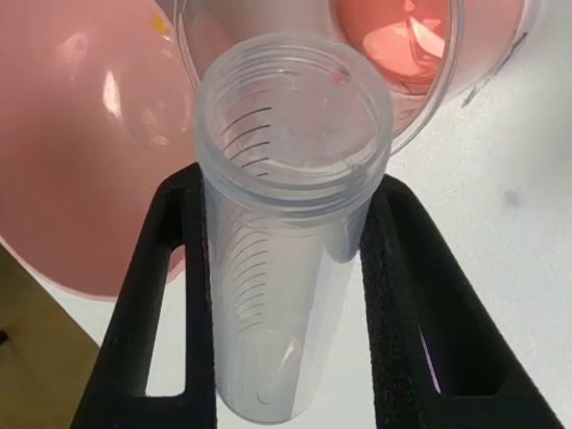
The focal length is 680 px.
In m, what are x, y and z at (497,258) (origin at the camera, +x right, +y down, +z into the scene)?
(0.085, 0.018, 0.282)

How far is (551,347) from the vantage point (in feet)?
0.934

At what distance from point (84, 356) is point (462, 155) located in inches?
60.49

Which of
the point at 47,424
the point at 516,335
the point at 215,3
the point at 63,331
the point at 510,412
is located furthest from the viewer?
the point at 47,424

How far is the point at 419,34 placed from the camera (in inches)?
10.39

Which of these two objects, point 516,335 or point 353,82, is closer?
point 353,82

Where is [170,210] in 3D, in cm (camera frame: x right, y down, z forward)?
(-2.1, -0.1, 11.8)

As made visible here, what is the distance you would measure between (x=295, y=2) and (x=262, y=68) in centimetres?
14.4

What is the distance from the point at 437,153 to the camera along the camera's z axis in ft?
0.913

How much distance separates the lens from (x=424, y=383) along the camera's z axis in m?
0.081

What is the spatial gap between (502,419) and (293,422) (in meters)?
0.303

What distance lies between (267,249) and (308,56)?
3.4 centimetres

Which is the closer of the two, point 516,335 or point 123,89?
point 516,335

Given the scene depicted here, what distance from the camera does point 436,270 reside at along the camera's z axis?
102 mm

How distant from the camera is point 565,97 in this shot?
0.250 meters

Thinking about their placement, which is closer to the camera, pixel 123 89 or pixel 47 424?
pixel 123 89

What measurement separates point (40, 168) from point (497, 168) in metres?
0.213

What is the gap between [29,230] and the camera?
0.313 metres

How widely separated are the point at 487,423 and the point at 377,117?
0.175 ft

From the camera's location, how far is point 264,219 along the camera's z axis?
108mm

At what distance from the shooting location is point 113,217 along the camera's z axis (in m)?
0.329

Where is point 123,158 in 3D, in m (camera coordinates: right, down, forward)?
(-0.084, -0.029, 0.341)

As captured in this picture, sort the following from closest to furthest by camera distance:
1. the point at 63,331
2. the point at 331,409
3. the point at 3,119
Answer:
the point at 3,119 < the point at 331,409 < the point at 63,331
